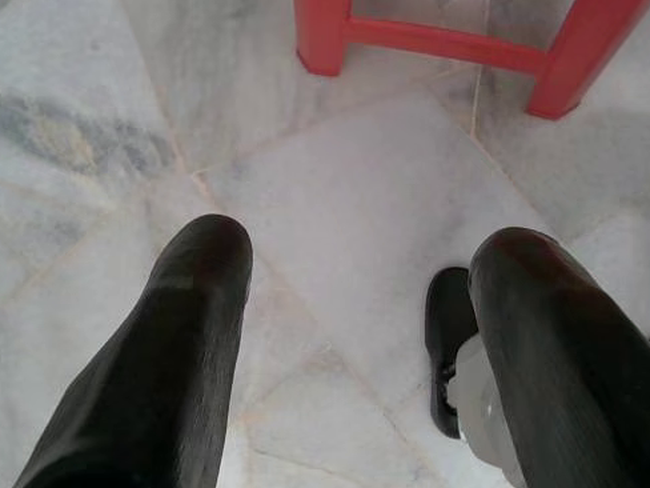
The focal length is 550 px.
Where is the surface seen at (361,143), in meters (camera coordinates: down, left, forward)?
(-0.124, -0.044, 0.664)

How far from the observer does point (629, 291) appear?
25.21 inches

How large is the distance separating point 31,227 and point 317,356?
1.356 ft

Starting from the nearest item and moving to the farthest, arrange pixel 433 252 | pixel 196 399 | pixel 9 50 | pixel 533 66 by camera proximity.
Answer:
pixel 196 399, pixel 533 66, pixel 433 252, pixel 9 50

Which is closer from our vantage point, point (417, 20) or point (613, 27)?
point (613, 27)

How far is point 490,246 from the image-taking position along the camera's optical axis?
0.102 m

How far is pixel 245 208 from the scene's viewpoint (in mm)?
676

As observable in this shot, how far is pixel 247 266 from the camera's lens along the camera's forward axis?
0.101 metres

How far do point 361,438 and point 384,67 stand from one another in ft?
1.492

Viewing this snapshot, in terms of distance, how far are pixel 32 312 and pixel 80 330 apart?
2.79 inches

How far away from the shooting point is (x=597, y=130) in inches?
25.34

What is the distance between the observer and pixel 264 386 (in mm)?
669

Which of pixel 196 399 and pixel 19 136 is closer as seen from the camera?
pixel 196 399

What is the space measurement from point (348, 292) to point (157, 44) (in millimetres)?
405

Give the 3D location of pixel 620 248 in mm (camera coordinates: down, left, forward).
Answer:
(6, -351, 641)

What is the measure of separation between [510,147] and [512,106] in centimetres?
5.1

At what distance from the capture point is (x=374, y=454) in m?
0.655

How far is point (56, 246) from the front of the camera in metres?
0.702

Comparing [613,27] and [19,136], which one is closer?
[613,27]

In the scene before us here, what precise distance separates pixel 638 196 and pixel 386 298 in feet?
1.063

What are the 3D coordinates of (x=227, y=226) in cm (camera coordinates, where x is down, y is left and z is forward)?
(-0.3, 1.9, 10.1)

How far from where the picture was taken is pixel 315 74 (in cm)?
66.8

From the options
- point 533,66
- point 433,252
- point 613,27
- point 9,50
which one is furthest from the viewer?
point 9,50
